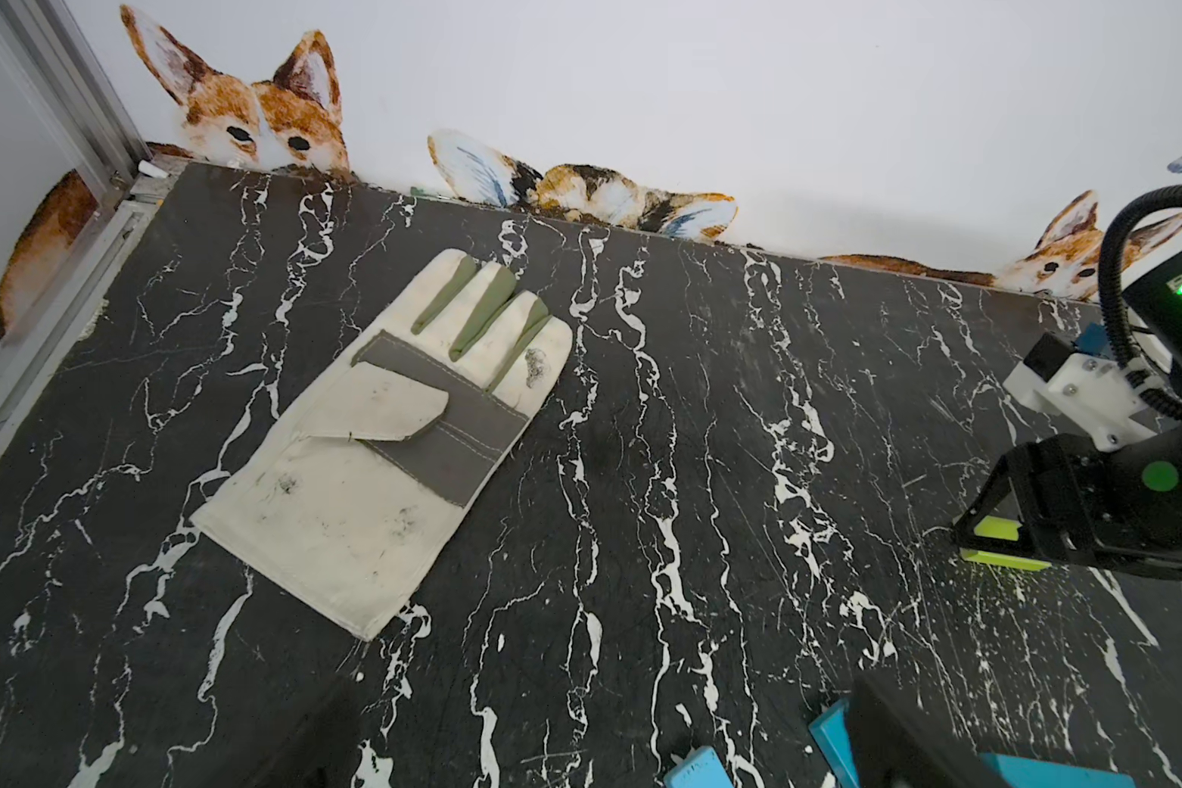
Question: distance from camera to the work glove?
A) 299 millimetres
B) 189 millimetres
C) 120 millimetres
D) 473 millimetres
Answer: A)

Question: Give your best guess for how wide the work glove is.
A) 132 millimetres
B) 70 millimetres
Answer: A)

Question: What size is the work glove along its longest edge?
A) 159 millimetres
B) 242 millimetres
Answer: B)

